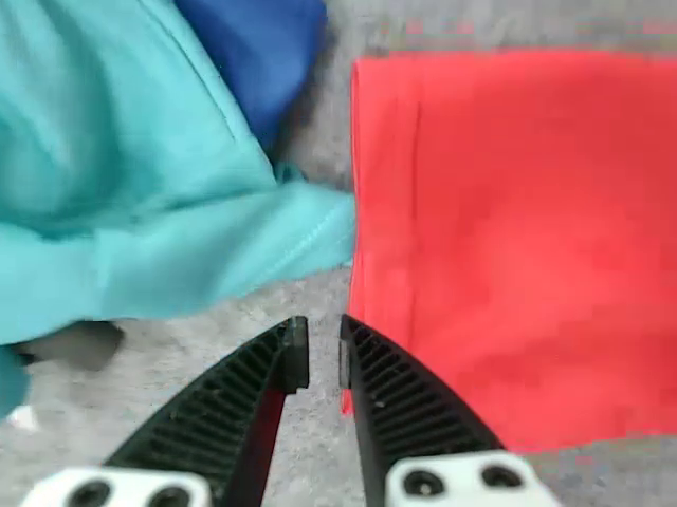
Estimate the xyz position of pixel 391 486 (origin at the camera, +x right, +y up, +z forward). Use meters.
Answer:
(0.010, -0.035, 0.072)

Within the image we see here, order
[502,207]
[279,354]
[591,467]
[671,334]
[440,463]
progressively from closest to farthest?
1. [440,463]
2. [279,354]
3. [502,207]
4. [671,334]
5. [591,467]

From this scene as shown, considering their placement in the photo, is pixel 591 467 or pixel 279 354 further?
pixel 591 467

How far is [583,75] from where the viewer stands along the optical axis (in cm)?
14.1

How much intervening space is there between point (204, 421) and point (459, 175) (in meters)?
0.10

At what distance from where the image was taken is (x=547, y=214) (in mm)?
160

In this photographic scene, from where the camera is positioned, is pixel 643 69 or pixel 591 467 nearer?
pixel 643 69

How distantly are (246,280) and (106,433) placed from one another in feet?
0.34

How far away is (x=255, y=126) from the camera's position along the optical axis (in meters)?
0.13

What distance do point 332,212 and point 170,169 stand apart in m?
0.05

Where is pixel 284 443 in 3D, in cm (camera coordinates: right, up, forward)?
(-1.8, -8.2, 20.5)

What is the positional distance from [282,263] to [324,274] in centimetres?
2.1

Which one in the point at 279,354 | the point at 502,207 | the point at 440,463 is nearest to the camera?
the point at 440,463

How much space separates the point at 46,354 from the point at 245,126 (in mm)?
116

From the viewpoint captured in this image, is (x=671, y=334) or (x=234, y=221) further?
(x=671, y=334)

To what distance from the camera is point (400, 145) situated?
0.14m

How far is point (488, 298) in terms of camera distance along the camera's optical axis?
173mm

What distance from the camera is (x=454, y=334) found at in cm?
17.7

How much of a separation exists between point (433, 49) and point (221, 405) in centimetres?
11.4

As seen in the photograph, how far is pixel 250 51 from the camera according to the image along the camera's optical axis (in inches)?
4.77

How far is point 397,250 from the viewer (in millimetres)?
159

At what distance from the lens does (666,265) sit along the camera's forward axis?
0.554ft

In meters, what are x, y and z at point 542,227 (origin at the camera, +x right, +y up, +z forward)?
(0.072, 0.007, 0.162)
